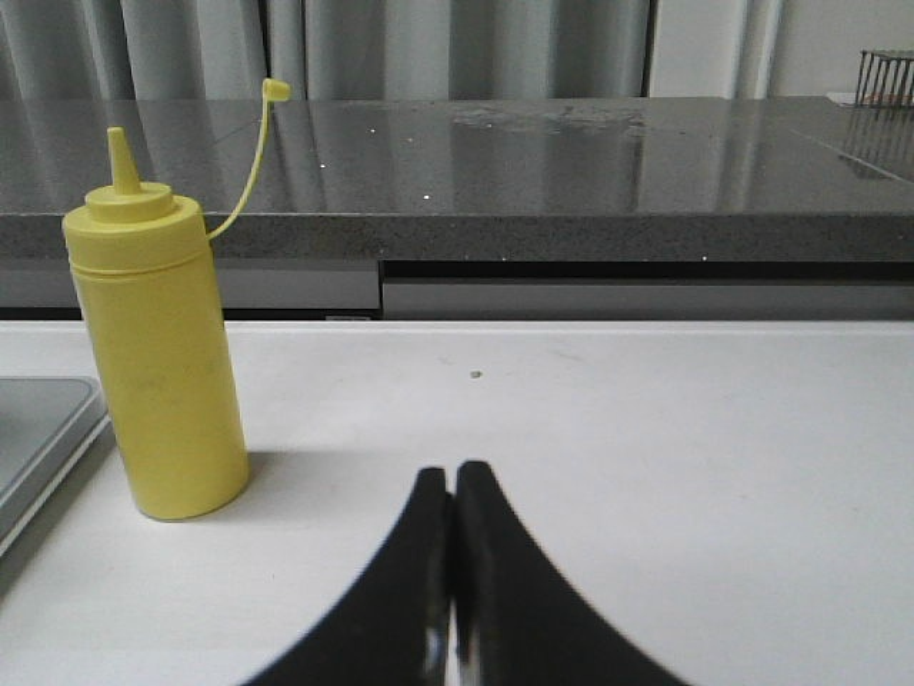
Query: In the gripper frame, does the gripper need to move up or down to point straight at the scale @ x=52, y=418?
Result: down
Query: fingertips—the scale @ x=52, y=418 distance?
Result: 0.371 m
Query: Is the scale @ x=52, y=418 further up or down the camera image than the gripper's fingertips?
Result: up
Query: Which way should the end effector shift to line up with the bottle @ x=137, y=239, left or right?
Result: left
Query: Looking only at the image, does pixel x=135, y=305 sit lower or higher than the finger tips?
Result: higher
